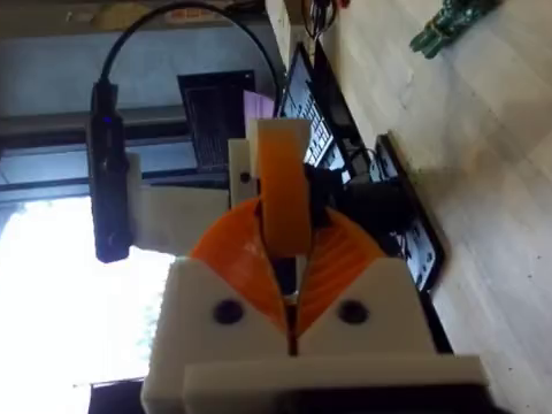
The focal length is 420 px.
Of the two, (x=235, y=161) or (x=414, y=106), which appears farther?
(x=414, y=106)

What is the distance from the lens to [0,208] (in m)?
3.01

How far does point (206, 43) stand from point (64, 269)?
1815 millimetres

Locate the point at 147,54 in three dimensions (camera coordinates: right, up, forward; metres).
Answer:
(-0.887, 1.057, 2.905)

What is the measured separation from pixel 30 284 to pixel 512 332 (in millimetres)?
3010

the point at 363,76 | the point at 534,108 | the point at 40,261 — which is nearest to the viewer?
the point at 534,108

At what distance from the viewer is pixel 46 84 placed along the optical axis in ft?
9.51

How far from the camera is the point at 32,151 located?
9.768ft

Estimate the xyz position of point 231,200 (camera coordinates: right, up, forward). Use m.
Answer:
(-0.035, 0.005, 0.331)

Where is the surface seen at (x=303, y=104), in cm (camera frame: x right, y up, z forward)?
(6.1, 23.3, 94.5)

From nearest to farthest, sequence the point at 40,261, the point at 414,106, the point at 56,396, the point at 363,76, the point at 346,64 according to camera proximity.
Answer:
the point at 414,106
the point at 363,76
the point at 346,64
the point at 56,396
the point at 40,261

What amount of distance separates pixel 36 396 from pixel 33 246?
981 millimetres

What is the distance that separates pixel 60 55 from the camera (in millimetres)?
2803

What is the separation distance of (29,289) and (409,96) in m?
2.90

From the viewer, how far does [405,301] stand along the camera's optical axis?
143 millimetres

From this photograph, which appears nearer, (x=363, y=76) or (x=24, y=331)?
(x=363, y=76)

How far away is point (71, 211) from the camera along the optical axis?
3.09 metres

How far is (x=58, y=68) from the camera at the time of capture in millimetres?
2848

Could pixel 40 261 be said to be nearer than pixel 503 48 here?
No

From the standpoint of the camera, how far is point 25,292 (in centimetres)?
270.2

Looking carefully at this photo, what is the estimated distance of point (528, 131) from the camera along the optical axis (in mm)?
292

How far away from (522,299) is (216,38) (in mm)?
2931

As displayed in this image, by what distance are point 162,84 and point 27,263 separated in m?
1.53
